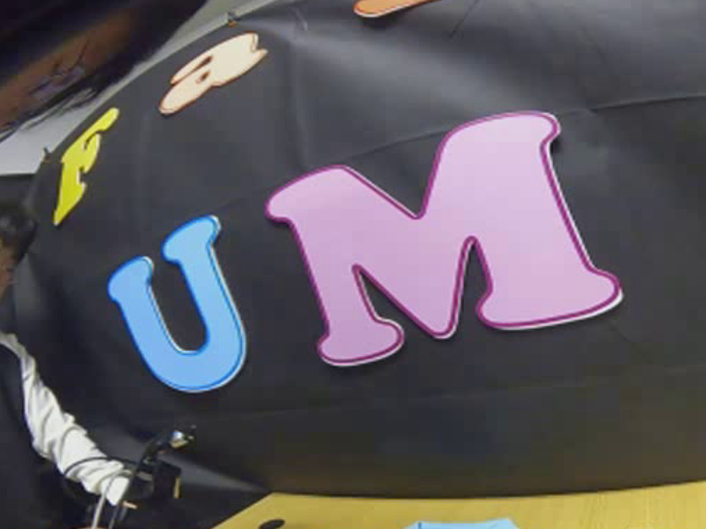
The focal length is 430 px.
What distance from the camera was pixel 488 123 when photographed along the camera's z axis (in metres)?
0.38

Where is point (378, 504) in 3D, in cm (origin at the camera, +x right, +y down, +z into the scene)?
(1.8, 46.3, 62.6)

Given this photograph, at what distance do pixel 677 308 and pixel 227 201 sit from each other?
561 mm

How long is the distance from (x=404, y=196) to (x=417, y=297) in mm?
126

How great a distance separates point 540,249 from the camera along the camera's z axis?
38.2 centimetres

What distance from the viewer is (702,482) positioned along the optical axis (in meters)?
0.33

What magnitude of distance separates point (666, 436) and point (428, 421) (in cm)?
31.0

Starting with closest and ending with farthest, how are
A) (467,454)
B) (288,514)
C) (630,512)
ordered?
(630,512)
(467,454)
(288,514)

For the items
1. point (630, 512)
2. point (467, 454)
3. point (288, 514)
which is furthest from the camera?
point (288, 514)

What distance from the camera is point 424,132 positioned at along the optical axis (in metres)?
0.41

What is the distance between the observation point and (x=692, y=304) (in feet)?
1.03

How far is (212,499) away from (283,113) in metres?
0.82

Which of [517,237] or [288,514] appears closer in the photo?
[517,237]

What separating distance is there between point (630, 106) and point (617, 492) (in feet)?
1.82

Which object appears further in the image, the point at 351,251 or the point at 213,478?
the point at 213,478

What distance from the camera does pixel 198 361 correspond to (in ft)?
2.16

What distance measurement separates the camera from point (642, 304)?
34.2cm

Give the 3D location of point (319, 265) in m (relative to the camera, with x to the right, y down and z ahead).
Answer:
(-0.040, -0.001, 0.502)

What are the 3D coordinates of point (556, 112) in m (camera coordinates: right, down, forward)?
(0.169, -0.182, 0.348)

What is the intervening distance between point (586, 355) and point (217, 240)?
50.3 centimetres

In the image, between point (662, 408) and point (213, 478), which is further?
point (213, 478)

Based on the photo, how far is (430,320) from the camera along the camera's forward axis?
45.6cm

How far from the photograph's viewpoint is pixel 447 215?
0.42m
